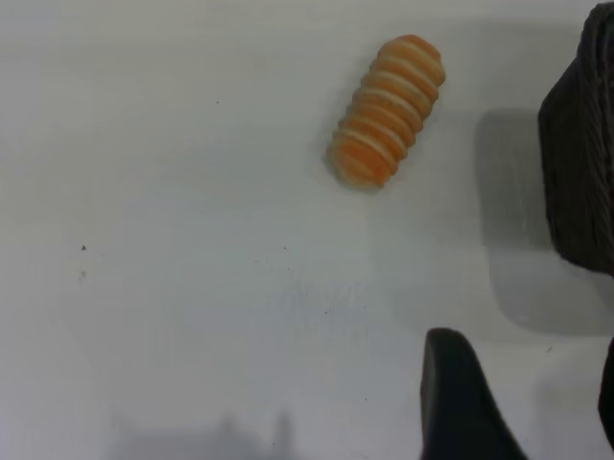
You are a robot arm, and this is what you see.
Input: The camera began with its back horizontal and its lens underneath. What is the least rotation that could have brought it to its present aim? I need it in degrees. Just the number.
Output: 19
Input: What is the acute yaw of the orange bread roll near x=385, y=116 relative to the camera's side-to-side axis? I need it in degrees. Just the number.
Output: 61
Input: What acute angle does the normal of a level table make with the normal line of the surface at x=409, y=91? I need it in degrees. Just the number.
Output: 12
